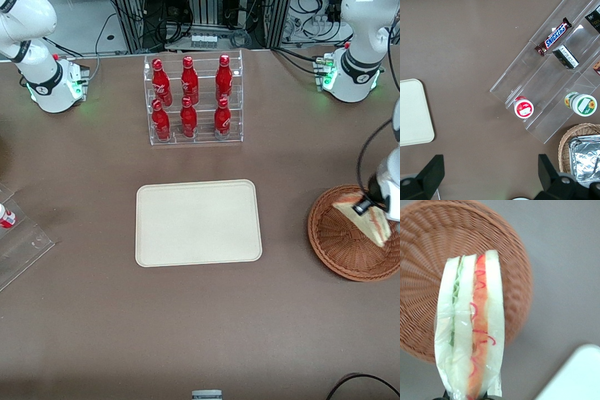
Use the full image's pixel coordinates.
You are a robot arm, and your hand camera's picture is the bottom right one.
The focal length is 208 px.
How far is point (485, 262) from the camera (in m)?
0.18
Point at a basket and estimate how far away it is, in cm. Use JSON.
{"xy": [408, 284], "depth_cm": 40.5}
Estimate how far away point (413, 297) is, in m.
0.41
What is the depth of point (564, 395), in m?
0.45
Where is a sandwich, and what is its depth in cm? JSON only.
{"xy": [470, 343], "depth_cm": 14.5}
